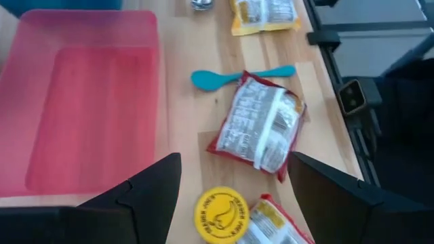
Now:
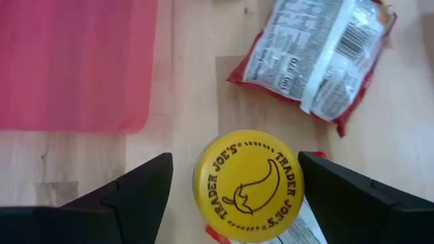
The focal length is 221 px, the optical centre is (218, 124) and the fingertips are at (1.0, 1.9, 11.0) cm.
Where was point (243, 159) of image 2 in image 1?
[218, 201]
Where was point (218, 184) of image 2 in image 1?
[206, 215]
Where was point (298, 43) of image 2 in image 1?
[248, 126]
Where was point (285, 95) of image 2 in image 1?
[243, 158]
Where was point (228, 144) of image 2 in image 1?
[210, 194]
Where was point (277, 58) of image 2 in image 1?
[236, 135]
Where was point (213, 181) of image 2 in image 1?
[203, 214]
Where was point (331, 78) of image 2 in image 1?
[271, 146]
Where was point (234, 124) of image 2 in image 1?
[212, 178]
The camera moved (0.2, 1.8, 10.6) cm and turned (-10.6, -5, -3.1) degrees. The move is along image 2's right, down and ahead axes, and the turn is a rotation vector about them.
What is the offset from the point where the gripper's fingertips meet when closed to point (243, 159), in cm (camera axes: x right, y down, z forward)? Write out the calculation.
Match in image 1: (218, 201)
Lens distortion: small
Corrected for the turn = (218, 201) rotated by (10.6, 5, 3.1) degrees = (234, 158)
Shift in x = 234 - 243 = -9 px, too small to triangulate
Depth ~ 9.4 cm
Right of the camera = (x - centre x) * depth / focal length = (243 - 218) * 9.4 / 221 = 1.1 cm
Down from the camera = (y - centre y) * depth / focal length = (159 - 124) * 9.4 / 221 = 1.5 cm
From the fingertips = (right, down, depth) - fingertips = (1.1, 1.5, 9.4) - (1.0, 1.9, 11.0) = (0.1, -0.4, -1.6) cm
Is that point where the fingertips would close? yes
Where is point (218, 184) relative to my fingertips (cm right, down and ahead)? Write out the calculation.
Match in image 1: (206, 215)
Lens distortion: small, but the parallax is too slight for a reliable depth
Depth ~ 9.2 cm
Right of the camera = (x - centre x) * depth / focal length = (218 - 218) * 9.2 / 221 = 0.0 cm
Down from the camera = (y - centre y) * depth / focal length = (184 - 124) * 9.2 / 221 = 2.5 cm
From the fingertips = (right, down, depth) - fingertips = (0.0, 2.5, 9.2) - (1.0, 1.9, 11.0) = (-1.0, 0.6, -1.8) cm
Is that point where the fingertips would close? yes
